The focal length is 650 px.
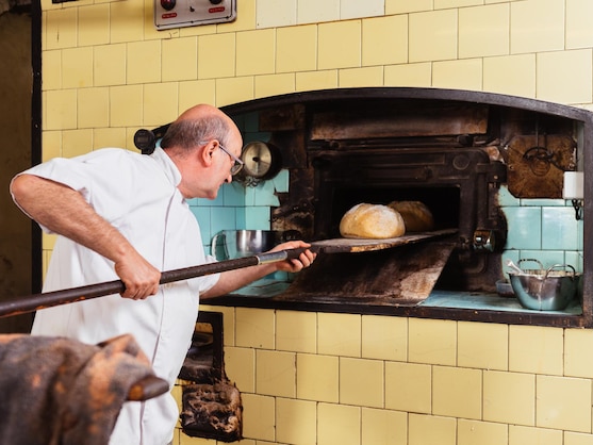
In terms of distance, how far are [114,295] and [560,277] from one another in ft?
4.73

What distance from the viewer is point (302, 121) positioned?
9.08 feet

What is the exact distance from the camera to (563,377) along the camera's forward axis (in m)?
2.12

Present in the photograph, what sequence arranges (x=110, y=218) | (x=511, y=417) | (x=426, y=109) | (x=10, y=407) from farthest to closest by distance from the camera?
(x=426, y=109)
(x=511, y=417)
(x=110, y=218)
(x=10, y=407)

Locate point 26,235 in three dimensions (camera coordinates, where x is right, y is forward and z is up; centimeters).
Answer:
(-193, 462, -9)

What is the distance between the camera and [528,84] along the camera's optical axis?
7.13 feet

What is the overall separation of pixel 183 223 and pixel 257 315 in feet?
2.38

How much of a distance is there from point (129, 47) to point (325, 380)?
5.26 ft

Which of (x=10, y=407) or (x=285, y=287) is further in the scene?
(x=285, y=287)

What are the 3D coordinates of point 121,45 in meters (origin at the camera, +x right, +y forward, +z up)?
(-0.75, 2.77, 0.76)

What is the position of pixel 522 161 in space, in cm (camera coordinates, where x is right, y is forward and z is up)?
(87, 249, 24)

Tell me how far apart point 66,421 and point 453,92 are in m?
1.87

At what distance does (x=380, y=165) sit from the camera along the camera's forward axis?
2.74 metres

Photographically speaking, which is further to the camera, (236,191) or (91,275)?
(236,191)

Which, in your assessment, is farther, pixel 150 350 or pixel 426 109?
pixel 426 109

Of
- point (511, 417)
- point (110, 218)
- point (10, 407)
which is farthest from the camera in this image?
point (511, 417)

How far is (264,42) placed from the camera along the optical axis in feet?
8.31

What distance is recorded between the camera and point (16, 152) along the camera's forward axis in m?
4.54

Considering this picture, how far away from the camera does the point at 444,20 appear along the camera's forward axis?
228cm

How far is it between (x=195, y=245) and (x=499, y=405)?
3.80 feet

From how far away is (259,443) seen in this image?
252 cm

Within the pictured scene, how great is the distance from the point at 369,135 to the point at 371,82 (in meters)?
0.33

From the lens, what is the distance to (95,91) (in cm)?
282
